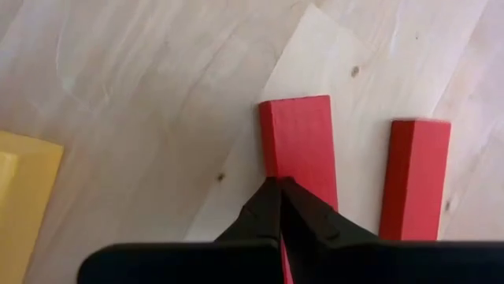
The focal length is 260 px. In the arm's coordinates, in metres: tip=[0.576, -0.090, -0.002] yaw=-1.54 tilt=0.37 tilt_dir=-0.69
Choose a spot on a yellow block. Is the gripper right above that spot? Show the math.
Yellow block: pixel (30, 156)
Where the gripper would land: (277, 187)
Error right in the picture ≈ -0.078 m
Error up in the picture ≈ 0.018 m
Picture right, in the arm's axes = (cos(yaw), sin(yaw)) = (cos(-1.54), sin(-1.54)) = (0.031, -1.000)
Picture up, in the arm's axes = (-sin(yaw), cos(yaw)) = (1.000, 0.031)
Move = error right × picture right + error up × picture up = -0.078 × (0.031, -1.000) + 0.018 × (1.000, 0.031) = (0.016, 0.079) m
Goal = tip + move = (0.576, -0.090) + (0.016, 0.079) = (0.592, -0.011) m
Distance to move = √(0.016² + 0.079²) = 0.081 m
Lined up (within 0.02 m)? 0.081 ≥ 0.02, so no
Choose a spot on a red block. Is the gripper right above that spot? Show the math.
Red block: pixel (419, 136)
Where the gripper would land: (277, 187)
Error right in the picture ≈ 0.061 m
Error up in the picture ≈ 0.021 m
Picture right, in the arm's axes = (cos(yaw), sin(yaw)) = (cos(-1.54), sin(-1.54)) = (0.031, -1.000)
Picture up, in the arm's axes = (-sin(yaw), cos(yaw)) = (1.000, 0.031)
Move = error right × picture right + error up × picture up = 0.061 × (0.031, -1.000) + 0.021 × (1.000, 0.031) = (0.023, -0.060) m
Goal = tip + move = (0.576, -0.090) + (0.023, -0.060) = (0.599, -0.150) m
Distance to move = √(0.023² + (-0.060)²) = 0.064 m
Lined up (within 0.02 m)? 0.064 ≥ 0.02, so no
